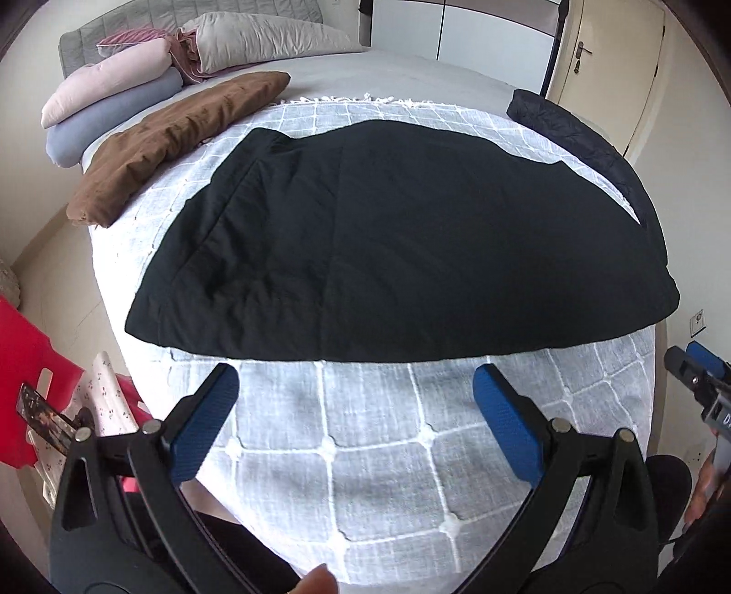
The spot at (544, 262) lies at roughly 24 cm from the camera.
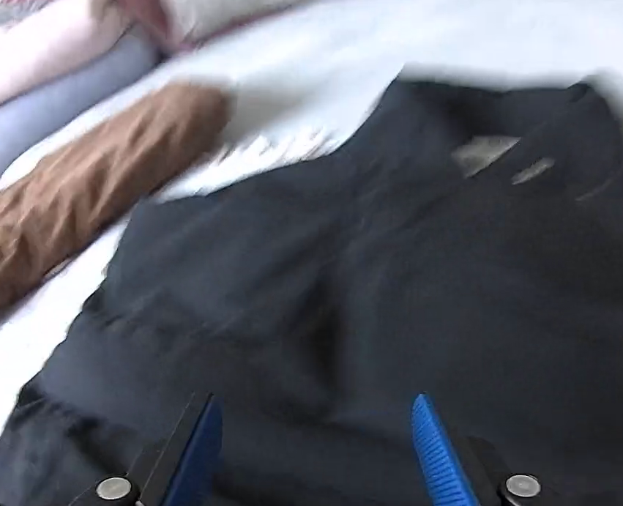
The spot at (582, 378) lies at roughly 17 cm from the camera.
